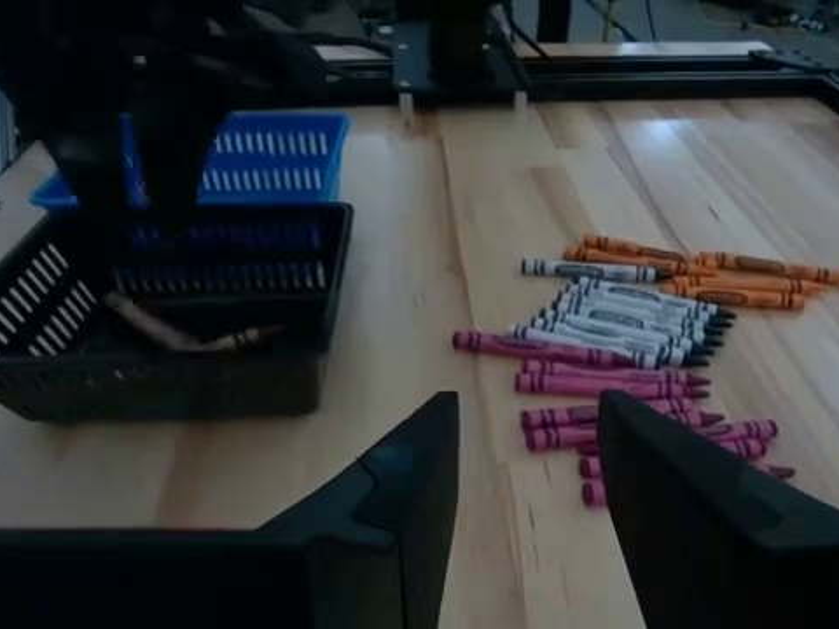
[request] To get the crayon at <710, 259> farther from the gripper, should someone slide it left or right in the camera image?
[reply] Right.
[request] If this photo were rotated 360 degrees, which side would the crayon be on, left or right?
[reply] Right.
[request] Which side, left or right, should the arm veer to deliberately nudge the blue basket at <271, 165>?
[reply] Left.
